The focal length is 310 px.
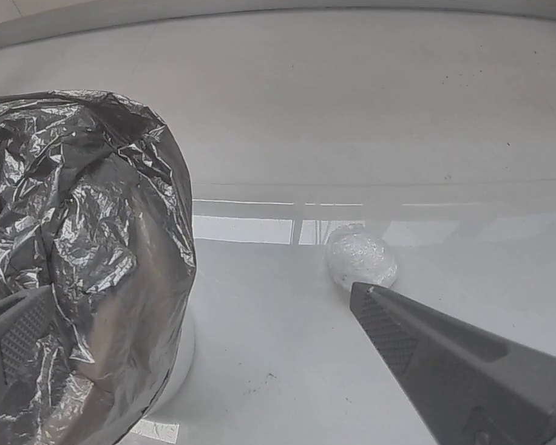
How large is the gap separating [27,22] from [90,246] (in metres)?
0.927

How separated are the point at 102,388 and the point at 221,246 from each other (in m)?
0.289

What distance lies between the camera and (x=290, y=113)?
47.9 cm

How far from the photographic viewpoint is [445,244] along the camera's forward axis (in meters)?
0.387

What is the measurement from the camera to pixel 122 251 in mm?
116

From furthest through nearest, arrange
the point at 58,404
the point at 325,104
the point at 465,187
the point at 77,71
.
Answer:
the point at 77,71 > the point at 325,104 > the point at 465,187 > the point at 58,404

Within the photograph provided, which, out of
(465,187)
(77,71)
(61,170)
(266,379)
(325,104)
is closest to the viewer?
(61,170)

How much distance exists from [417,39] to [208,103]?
441mm

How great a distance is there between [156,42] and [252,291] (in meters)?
0.566

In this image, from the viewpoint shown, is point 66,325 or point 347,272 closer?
point 66,325

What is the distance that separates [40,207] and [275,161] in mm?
358

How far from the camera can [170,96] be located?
1.648 feet

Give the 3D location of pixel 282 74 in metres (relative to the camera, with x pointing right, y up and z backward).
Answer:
(0.016, 0.254, -0.517)

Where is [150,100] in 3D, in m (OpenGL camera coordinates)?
(-0.225, 0.214, -0.501)

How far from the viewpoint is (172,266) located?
0.132 m

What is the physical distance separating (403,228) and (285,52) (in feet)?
1.250

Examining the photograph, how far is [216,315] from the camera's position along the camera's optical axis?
0.355 meters

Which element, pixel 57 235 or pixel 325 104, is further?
pixel 325 104

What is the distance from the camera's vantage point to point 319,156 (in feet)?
1.459

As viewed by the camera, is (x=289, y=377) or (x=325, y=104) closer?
(x=289, y=377)

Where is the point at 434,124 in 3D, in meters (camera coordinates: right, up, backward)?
(0.248, 0.136, -0.464)

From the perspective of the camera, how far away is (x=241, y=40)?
1.866ft

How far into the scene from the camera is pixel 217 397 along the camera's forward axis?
1.046 ft
